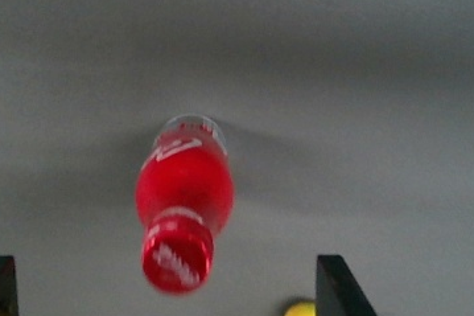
Question: Do you think the red cap @ (178, 242) is too wide for the gripper fingers if they open to 5.6 cm? Reply YES or NO.
Answer: NO

Question: what move in the camera's directions, left/right, up/down and forward/back, gets the bottle @ (184, 185) to where the red cap @ (178, 242) is?
Answer: left 0.1 cm / down 1.3 cm / back 4.6 cm

